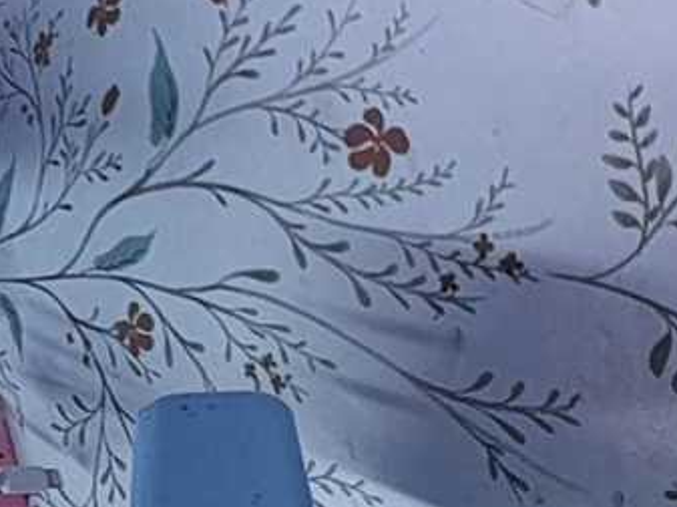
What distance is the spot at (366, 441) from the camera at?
14.1 centimeters
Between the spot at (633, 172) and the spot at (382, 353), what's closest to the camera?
the spot at (633, 172)
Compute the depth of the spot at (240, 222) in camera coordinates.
15.9 centimeters
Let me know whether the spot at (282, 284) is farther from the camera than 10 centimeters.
yes
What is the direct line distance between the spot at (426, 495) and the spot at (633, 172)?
7.3 centimeters
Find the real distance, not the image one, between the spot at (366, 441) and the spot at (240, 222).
5.8 centimeters
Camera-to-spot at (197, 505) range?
8.7 centimeters
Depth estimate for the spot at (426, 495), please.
13.2 centimeters
